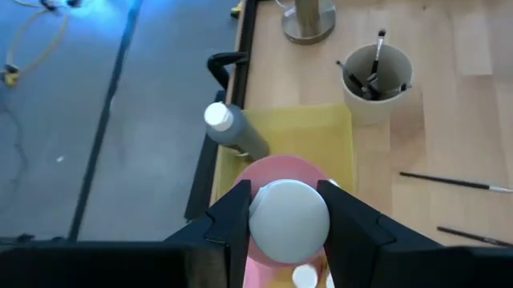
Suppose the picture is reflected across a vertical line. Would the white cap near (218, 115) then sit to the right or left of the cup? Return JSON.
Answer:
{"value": "right"}
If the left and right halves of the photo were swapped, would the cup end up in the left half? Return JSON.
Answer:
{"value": "yes"}
